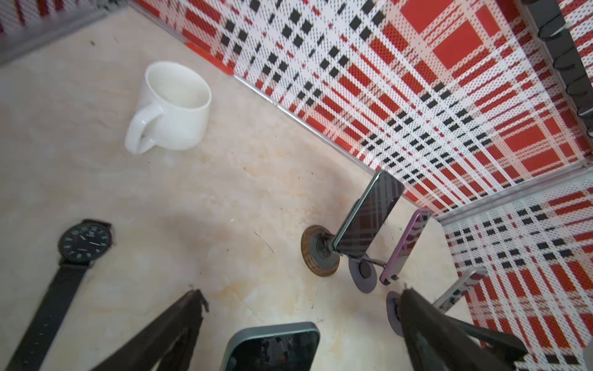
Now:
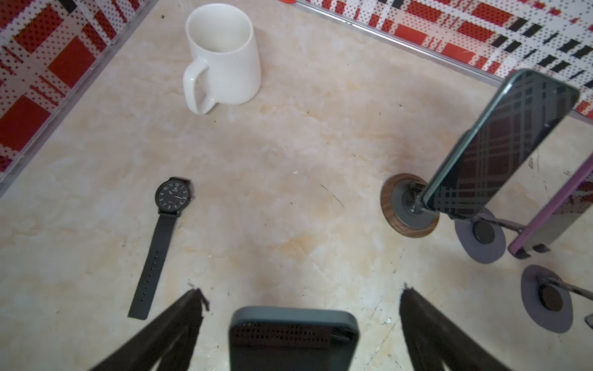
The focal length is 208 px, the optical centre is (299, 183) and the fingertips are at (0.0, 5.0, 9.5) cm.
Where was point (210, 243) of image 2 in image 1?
[131, 298]
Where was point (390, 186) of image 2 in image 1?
[307, 235]
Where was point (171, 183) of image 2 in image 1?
[86, 226]
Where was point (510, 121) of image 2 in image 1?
[372, 193]
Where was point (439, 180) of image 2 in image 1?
[344, 230]
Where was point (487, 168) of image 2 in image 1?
[359, 223]
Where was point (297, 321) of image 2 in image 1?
[283, 334]
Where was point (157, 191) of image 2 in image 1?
[63, 235]
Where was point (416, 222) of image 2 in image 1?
[325, 263]
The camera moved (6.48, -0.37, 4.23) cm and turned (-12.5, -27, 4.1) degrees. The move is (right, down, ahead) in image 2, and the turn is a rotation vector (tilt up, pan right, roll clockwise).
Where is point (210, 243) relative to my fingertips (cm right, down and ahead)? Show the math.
Same point in image 1: (131, 298)
Lens distortion: small
Without the rotation = (131, 298) rotated by (12.5, 27, -4.1) degrees = (266, 234)
Parallax in x = 266 − 210 = 56 px
Pixels from centre = 266 − 299 = -33 px
Depth = (focal length × move right − pixels from centre × move ahead) / parallax = (208 × 6.48 − (-33) × 4.23) / 56 = (1347.84 − (-139.59)) / 56 = 1487.43 / 56 = 26.6 cm
Right of the camera ≈ -11.4 cm
Down from the camera ≈ 7.2 cm
Offset = (right, down, depth) − fingertips = (-11.4, 7.2, 26.6) − (0.0, 5.0, 9.5) = (-11.4, 2.2, 17.1) cm
Between the fingers? no
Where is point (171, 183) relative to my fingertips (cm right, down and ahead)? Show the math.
Same point in image 1: (86, 226)
Lens distortion: small
Without the rotation = (86, 226) rotated by (12.5, 27, -4.1) degrees = (232, 182)
Parallax in x = 232 − 171 = 61 px
Pixels from centre = 232 − 299 = -67 px
Depth = (focal length × move right − pixels from centre × move ahead) / parallax = (208 × 6.48 − (-67) × 4.23) / 61 = (1347.84 − (-283.41)) / 61 = 1631.25 / 61 = 26.7 cm
Right of the camera = (x − centre x) × depth / focal length = (171 − 299) × 26.7 / 208 = -16.4 cm
Down from the camera = (y − centre y) × depth / focal length = (183 − 183) × 26.7 / 208 = 0.0 cm
Offset = (right, down, depth) − fingertips = (-16.4, 0.0, 26.7) − (0.0, 5.0, 9.5) = (-16.4, -5.0, 17.2) cm
Between the fingers? no
